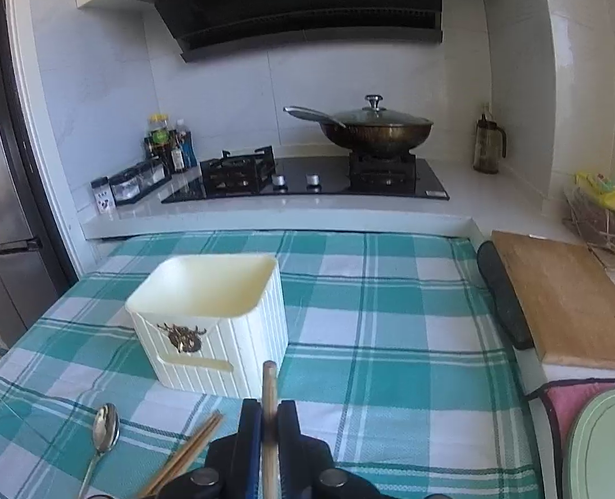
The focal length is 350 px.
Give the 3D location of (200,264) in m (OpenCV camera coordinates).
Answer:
(-0.138, 0.018, 0.435)

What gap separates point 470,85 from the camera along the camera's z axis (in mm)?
1014

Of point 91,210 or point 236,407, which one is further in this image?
point 91,210

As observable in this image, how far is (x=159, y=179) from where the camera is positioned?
1.104 meters

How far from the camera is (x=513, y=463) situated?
0.253 metres

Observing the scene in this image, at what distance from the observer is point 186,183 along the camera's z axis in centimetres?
106.4

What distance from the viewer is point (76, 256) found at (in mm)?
846

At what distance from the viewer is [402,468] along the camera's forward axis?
0.897 feet

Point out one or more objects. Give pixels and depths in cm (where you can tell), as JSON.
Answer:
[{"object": "wooden cutting board", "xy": [570, 300]}, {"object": "wok", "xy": [377, 131], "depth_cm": 80.0}]

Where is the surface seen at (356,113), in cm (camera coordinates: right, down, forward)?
(14.1, -37.8, 89.3)

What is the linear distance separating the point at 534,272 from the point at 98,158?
3.758ft

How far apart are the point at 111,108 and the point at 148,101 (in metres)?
0.226

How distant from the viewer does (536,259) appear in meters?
0.466

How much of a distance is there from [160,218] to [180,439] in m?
0.619

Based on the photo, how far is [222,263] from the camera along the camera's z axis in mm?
431

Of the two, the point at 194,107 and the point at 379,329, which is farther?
the point at 194,107

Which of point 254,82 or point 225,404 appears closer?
point 225,404

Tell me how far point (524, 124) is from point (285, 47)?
31.59 inches
